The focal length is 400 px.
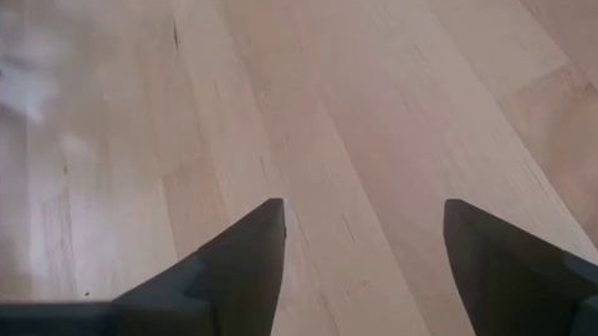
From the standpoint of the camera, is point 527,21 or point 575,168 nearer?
point 575,168

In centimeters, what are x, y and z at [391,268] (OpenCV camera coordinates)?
(5.1, 5.5, 22.1)

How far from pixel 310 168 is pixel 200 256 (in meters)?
0.19

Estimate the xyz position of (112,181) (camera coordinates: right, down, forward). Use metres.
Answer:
(-0.148, 0.010, 0.334)

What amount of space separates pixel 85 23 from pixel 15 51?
0.10m

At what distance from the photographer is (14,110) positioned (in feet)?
1.40

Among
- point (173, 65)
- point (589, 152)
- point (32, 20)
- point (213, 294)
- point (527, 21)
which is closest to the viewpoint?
point (213, 294)

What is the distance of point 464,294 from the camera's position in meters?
0.09

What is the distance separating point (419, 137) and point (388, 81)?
4.5 centimetres

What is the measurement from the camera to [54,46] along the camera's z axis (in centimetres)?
43.2

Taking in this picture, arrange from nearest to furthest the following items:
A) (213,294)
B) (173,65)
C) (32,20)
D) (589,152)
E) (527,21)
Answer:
(213,294), (589,152), (527,21), (173,65), (32,20)

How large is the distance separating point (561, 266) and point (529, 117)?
0.567 ft

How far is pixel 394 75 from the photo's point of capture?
0.26m

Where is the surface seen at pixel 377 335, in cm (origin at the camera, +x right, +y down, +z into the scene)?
(4.2, 8.9, 21.4)

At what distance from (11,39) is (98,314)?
555 millimetres

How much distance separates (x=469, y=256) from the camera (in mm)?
90

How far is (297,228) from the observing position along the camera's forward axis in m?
0.25

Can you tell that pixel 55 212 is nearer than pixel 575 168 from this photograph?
No

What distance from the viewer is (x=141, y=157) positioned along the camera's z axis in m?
0.33

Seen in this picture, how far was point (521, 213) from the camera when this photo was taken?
0.20 metres

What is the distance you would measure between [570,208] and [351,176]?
118 millimetres

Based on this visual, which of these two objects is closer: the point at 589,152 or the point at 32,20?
the point at 589,152

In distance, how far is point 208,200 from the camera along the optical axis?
0.29 m
